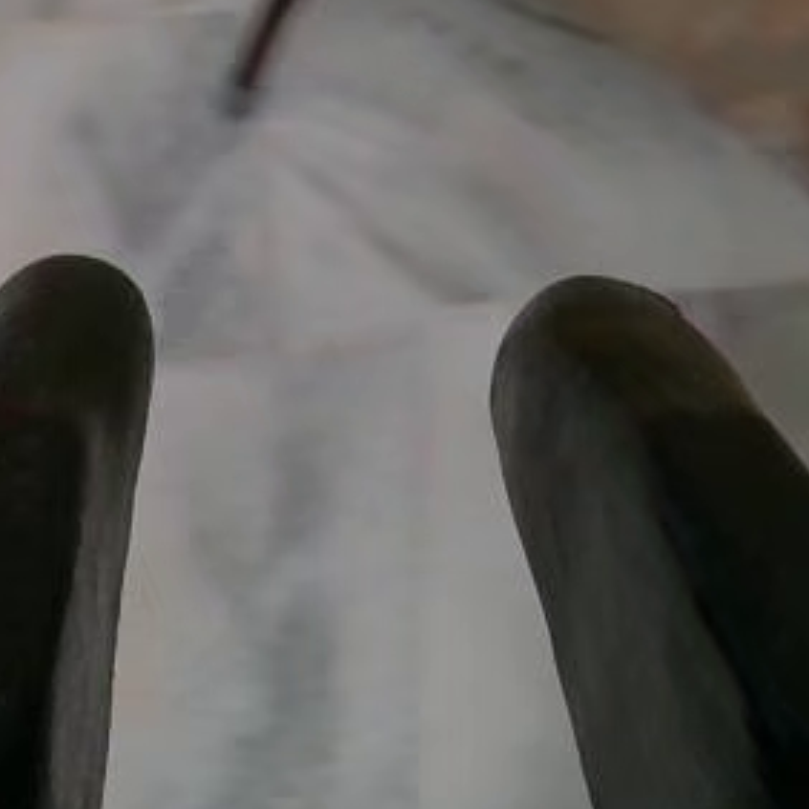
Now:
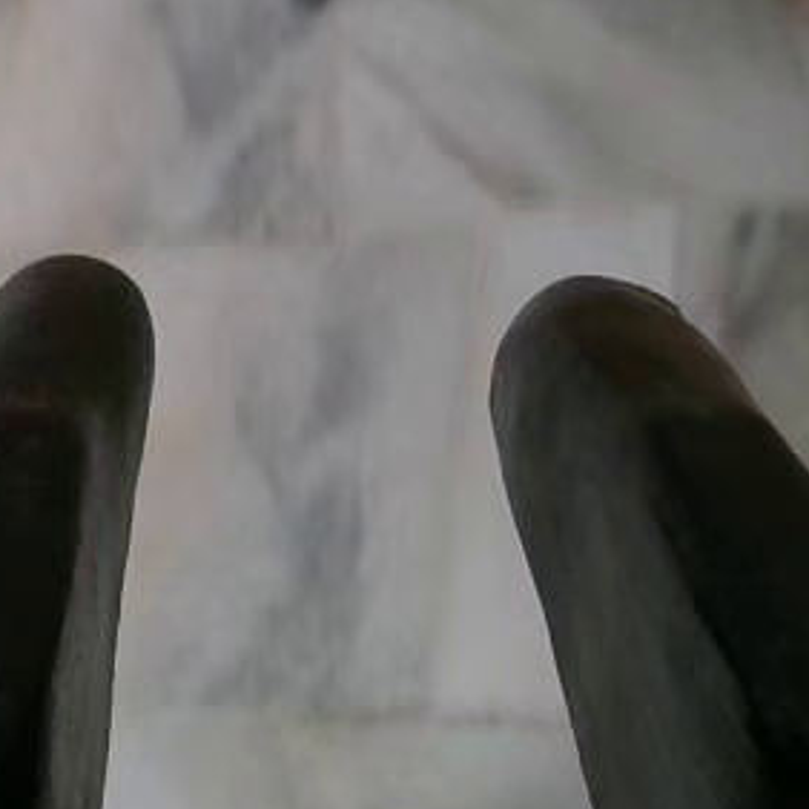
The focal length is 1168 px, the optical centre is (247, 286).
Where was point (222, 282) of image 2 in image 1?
[169, 404]
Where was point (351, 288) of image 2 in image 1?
[299, 400]
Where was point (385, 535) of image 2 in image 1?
[355, 653]
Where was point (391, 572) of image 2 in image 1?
[364, 691]
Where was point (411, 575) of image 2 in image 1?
[385, 692]
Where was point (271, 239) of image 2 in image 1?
[215, 356]
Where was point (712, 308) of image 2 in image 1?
hidden
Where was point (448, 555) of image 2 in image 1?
[420, 668]
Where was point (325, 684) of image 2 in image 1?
out of view
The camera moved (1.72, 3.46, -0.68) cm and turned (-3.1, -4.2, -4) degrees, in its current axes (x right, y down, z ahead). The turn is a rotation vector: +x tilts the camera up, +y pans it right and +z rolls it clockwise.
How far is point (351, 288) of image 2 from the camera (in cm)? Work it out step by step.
Same point in image 1: (299, 400)
Lens distortion: small
Corrected for the turn = (299, 400) rotated by (3.1, 4.2, 4) degrees = (379, 343)
Shift in y = 343 - 288 = 55 px
Pixels from centre = 343 - 286 = 57 px
Depth = (focal length * move down - pixels from centre * move ahead) / shift = (1168 * 3.46 - 57 * (-0.68)) / 55 = (4041.28 - (-38.76)) / 55 = 4080.04 / 55 = 74.2 cm
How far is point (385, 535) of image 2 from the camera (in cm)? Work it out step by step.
Same point in image 1: (355, 653)
Lens distortion: small
Corrected for the turn = (355, 653) rotated by (3.1, 4.2, 4) degrees = (416, 597)
Shift in y = 597 - 535 = 62 px
Pixels from centre = 597 - 286 = 311 px
Depth = (focal length * move down - pixels from centre * move ahead) / shift = (1168 * 3.46 - 311 * (-0.68)) / 62 = (4041.28 - (-211.48)) / 62 = 4252.76 / 62 = 68.6 cm
